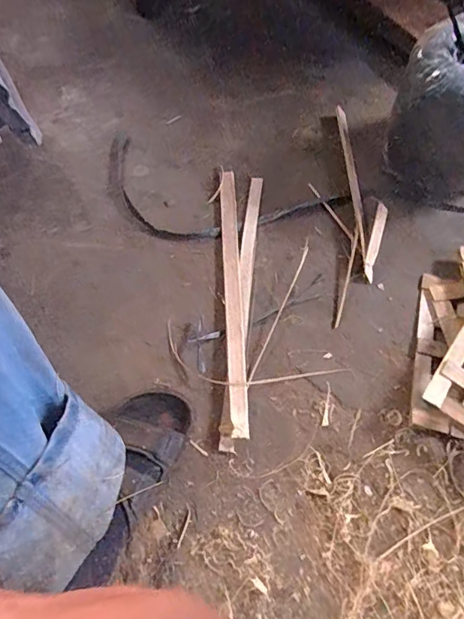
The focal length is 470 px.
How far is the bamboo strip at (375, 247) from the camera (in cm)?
69.0
